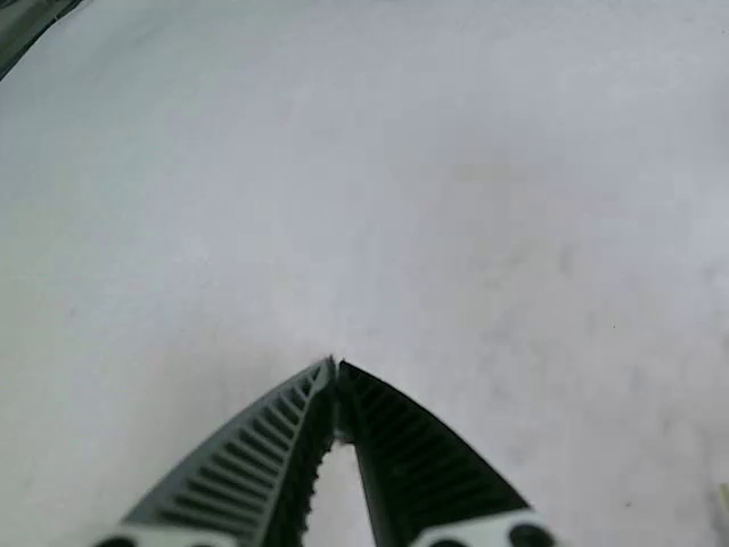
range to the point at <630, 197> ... 209 mm
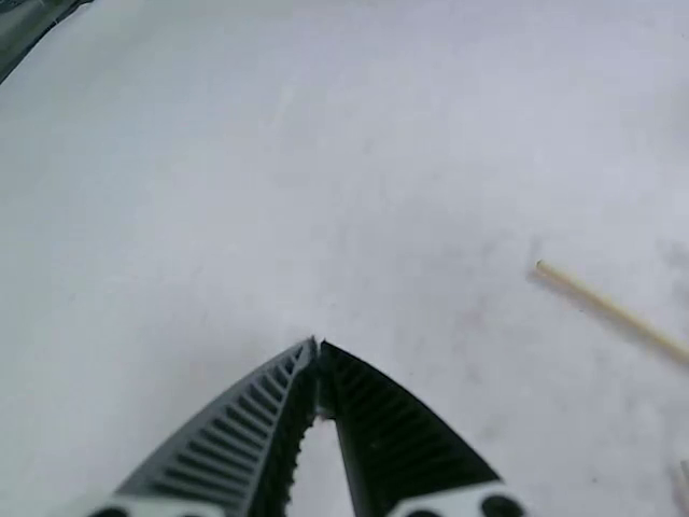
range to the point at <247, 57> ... 292 mm
